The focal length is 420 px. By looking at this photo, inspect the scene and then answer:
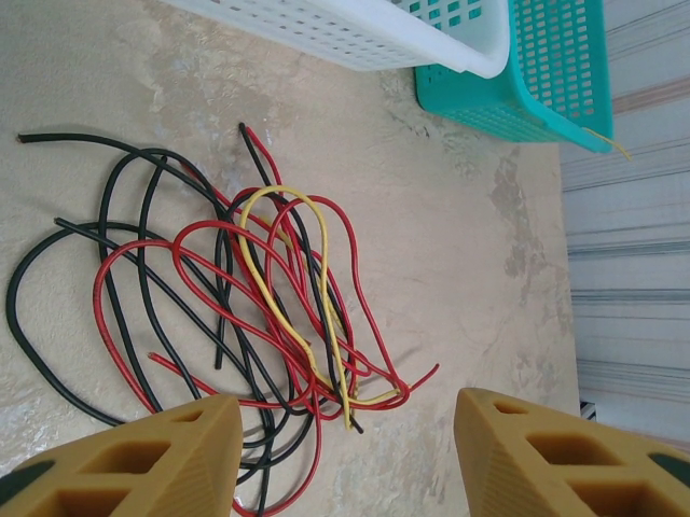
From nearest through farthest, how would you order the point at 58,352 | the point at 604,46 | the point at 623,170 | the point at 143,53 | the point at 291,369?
the point at 58,352
the point at 143,53
the point at 291,369
the point at 604,46
the point at 623,170

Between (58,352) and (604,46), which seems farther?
(604,46)

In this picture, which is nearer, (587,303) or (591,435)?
(591,435)

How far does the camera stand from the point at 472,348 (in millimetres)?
426

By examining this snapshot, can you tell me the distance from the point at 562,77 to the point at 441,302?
315 mm

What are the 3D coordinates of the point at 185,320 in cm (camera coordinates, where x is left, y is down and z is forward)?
(8.2, 3.4, 22.2)

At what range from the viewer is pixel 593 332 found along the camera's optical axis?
2.235ft

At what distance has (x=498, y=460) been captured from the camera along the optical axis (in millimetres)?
69

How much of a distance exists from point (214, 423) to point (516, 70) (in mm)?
301

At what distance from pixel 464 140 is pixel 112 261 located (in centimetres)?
36.6

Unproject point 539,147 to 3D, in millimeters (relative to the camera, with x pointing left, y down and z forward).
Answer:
(-280, -153, 588)

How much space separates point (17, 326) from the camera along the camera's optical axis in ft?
0.56

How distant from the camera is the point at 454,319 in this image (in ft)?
1.33

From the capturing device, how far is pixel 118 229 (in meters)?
0.20

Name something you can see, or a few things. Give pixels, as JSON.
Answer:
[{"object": "cables", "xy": [248, 312]}]

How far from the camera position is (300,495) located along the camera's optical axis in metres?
0.27

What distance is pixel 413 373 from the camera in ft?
1.16

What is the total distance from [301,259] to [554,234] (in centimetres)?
48.9
